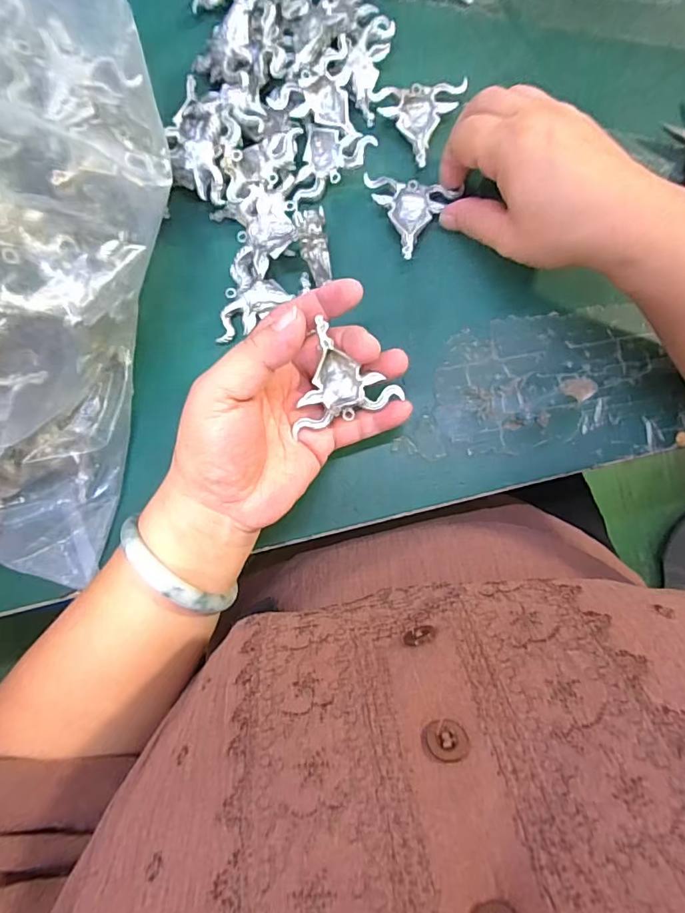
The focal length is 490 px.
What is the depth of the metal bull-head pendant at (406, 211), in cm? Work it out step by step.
Edges: (371, 194), (461, 194)
Real size: about 5.5 cm
Apparent size = 461 - 371 = 90 px
Distance from the camera = focal length * real size / apparent size = 490 * 5.5 / 90 = 29.9 cm
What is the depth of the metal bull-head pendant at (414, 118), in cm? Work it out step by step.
Edges: (373, 94), (463, 94)
Real size: about 5.7 cm
Apparent size = 463 - 373 = 90 px
Distance from the camera = focal length * real size / apparent size = 490 * 5.7 / 90 = 31.0 cm
